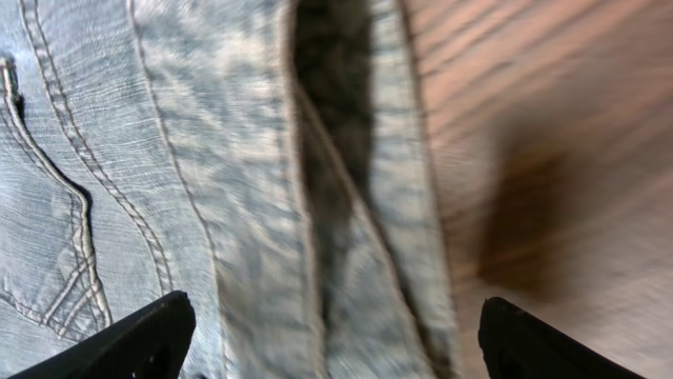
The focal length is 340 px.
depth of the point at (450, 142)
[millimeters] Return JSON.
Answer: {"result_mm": 108}
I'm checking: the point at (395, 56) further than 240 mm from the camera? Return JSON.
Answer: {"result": false}
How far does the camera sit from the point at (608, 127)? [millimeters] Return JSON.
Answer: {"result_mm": 90}
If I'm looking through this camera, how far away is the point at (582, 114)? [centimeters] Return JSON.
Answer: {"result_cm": 9.2}
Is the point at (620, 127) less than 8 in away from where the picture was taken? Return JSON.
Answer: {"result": true}
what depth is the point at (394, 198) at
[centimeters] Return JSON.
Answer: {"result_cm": 11.9}
